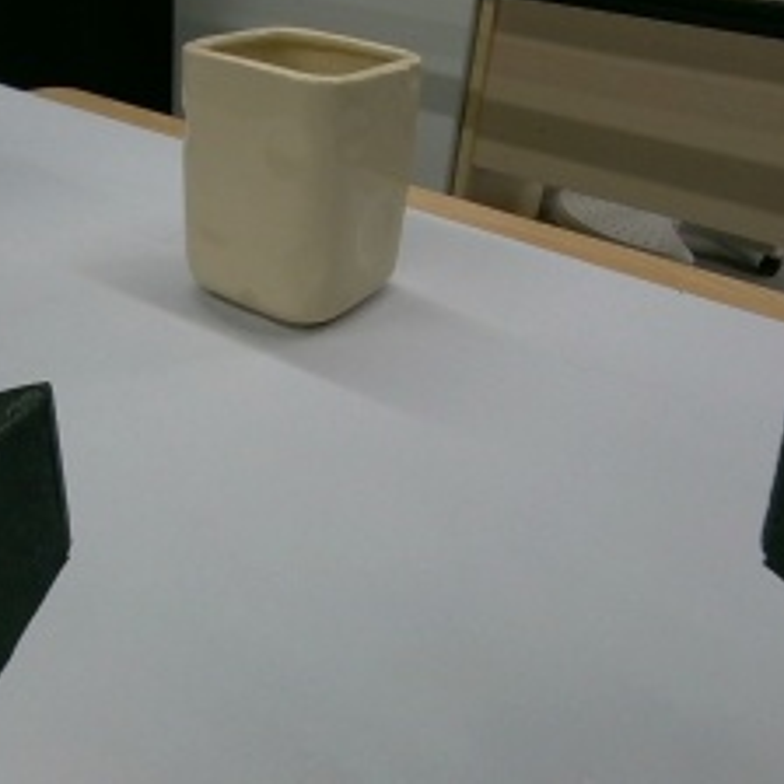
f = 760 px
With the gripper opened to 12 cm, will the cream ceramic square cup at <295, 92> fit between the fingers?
Yes.
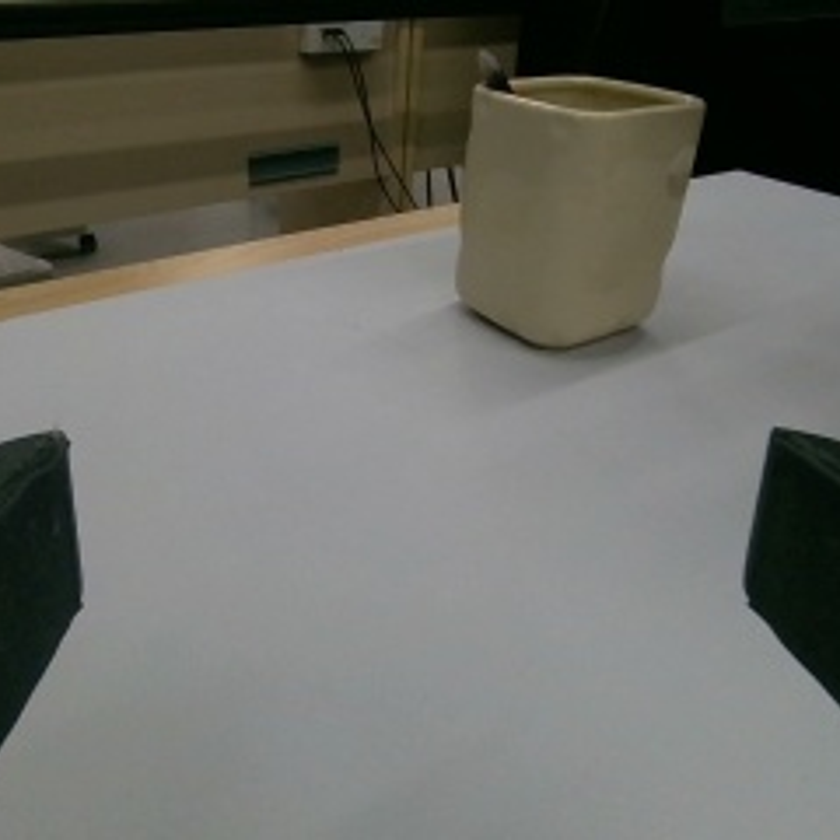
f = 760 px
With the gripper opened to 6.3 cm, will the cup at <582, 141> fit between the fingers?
No.
